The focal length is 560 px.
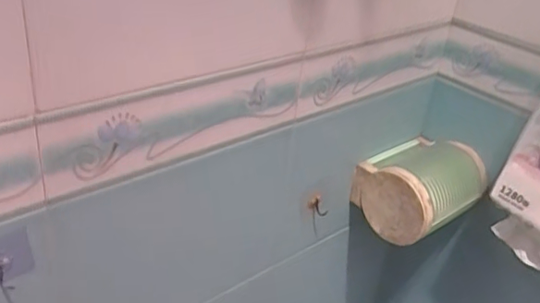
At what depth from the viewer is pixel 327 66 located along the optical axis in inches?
29.53

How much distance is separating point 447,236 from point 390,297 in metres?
0.235

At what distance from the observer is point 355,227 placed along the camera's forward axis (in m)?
1.045

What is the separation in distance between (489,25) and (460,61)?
7.3cm

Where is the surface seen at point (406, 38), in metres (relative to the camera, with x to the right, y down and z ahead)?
(0.210, -0.174, 0.853)

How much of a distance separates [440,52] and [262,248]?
0.429 m

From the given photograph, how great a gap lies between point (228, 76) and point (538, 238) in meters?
0.510

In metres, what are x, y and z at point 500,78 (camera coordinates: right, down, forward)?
(0.391, -0.125, 0.942)

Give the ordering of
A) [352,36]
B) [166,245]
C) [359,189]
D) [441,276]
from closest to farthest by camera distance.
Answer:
1. [166,245]
2. [352,36]
3. [359,189]
4. [441,276]

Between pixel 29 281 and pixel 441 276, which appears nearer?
pixel 29 281

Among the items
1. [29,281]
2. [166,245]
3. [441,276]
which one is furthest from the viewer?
[441,276]

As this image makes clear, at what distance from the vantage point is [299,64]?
2.384 feet

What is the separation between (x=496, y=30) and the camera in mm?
883

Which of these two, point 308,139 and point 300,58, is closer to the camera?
point 300,58

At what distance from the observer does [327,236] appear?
3.149 feet

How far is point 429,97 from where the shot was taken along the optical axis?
36.56 inches

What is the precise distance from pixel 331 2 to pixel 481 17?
315 millimetres

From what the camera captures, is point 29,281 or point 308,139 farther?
point 308,139

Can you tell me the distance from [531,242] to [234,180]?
1.474 ft

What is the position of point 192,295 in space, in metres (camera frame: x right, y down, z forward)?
(-0.107, 0.199, 0.766)

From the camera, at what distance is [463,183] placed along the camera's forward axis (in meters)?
0.896

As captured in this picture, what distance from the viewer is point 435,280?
1082mm

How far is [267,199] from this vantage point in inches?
31.69
